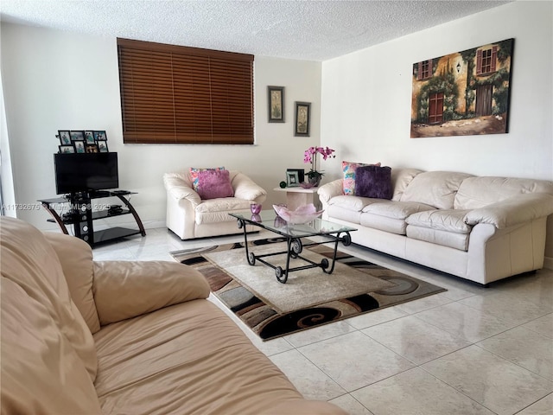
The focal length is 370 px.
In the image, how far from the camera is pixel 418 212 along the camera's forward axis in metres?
3.47

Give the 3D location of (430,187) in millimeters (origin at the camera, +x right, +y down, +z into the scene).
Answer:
(1619, -213, 3904)

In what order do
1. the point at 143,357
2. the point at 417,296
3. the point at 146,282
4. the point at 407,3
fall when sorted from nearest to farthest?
the point at 143,357 < the point at 146,282 < the point at 417,296 < the point at 407,3

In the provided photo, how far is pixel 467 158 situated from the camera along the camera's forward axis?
12.9ft

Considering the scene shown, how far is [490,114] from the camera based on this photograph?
12.0 ft

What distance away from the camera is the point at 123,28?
4.20m

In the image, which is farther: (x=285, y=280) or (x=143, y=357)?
(x=285, y=280)

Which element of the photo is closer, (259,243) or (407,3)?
(407,3)

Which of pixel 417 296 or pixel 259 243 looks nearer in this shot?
pixel 417 296

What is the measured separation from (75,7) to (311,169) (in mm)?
3654

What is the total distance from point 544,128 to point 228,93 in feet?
12.4

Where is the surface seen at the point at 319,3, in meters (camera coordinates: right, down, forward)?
(0.40, -1.89, 3.46)

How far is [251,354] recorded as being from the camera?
123 cm

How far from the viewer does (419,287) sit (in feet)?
9.55

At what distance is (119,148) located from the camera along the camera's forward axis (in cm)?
471

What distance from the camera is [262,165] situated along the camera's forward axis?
18.6 feet

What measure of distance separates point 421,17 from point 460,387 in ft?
11.8

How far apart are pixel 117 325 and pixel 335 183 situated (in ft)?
11.4

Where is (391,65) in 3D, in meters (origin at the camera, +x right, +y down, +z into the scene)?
(1.45, -1.79, 4.69)

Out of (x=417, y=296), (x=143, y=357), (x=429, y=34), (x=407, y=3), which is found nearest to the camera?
(x=143, y=357)

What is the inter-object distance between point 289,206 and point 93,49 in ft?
10.4

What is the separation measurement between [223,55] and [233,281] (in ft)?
11.5

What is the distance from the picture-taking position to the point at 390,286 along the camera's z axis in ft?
9.59
